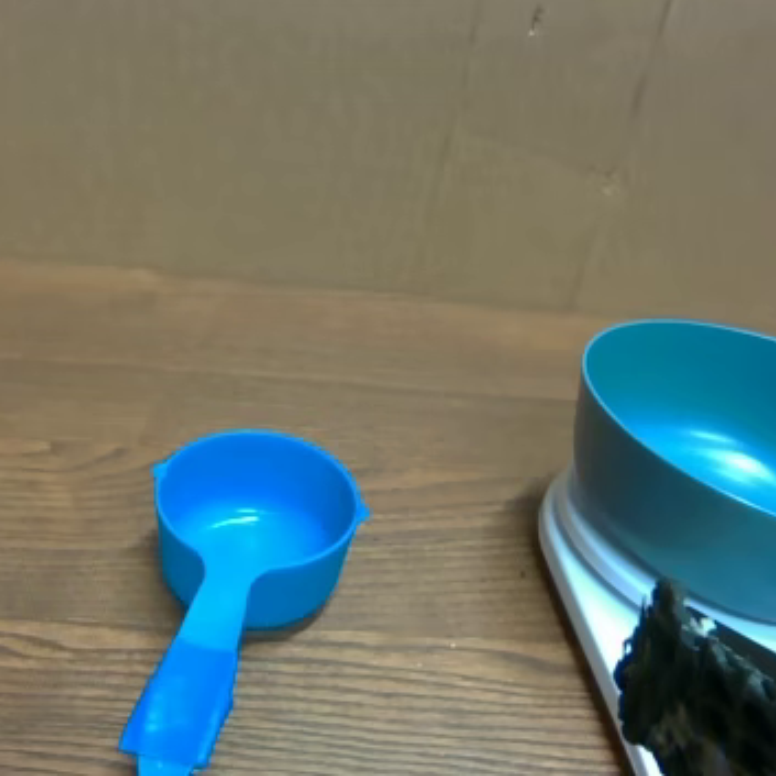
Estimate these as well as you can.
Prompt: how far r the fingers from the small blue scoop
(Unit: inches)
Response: 10.0

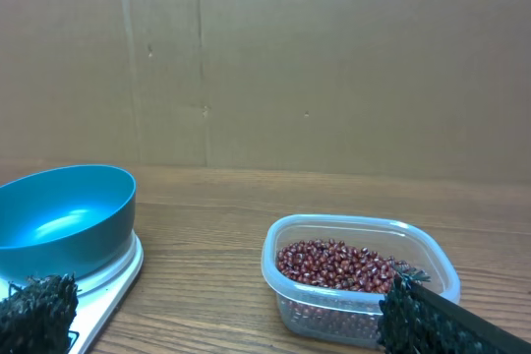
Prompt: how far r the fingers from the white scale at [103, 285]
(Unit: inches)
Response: 10.8

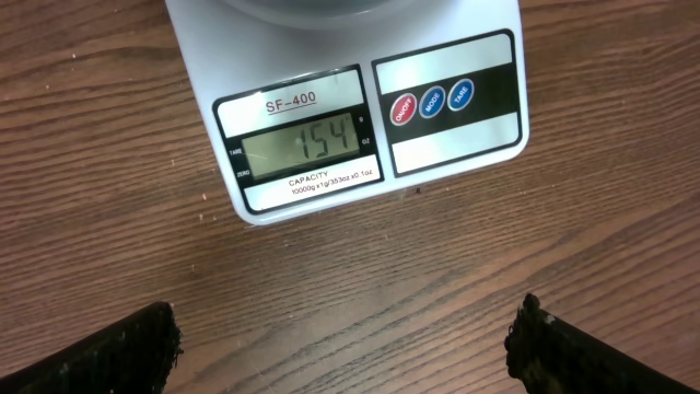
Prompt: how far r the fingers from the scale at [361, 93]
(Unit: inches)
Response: 4.2

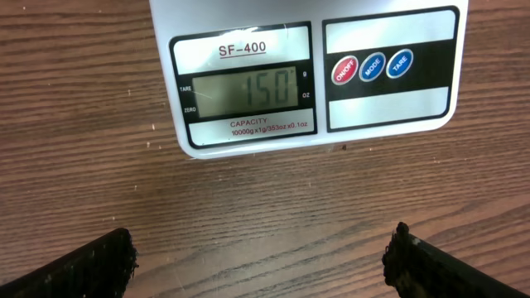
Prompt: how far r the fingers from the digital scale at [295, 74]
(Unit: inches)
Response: 3.3

